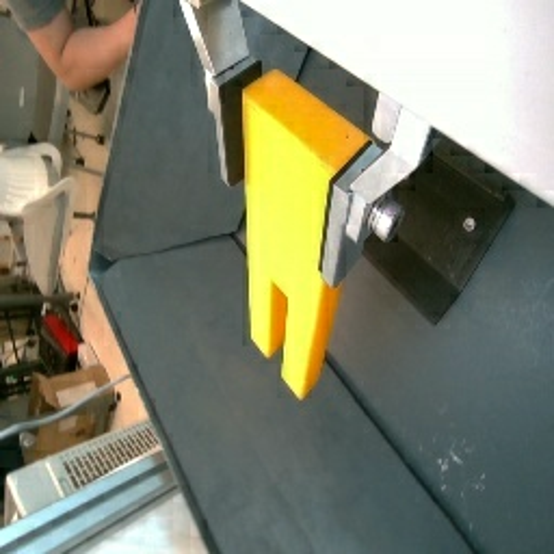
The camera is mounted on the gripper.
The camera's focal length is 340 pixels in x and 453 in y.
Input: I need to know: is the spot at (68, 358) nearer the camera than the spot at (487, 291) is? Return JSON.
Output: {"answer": false}
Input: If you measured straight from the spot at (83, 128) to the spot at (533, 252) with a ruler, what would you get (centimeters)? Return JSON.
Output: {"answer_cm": 289.9}
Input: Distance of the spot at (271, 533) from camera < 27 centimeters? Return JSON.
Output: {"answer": false}
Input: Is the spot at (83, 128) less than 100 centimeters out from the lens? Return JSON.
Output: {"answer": false}
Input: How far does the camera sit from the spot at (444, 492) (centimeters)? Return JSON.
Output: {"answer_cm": 35.2}
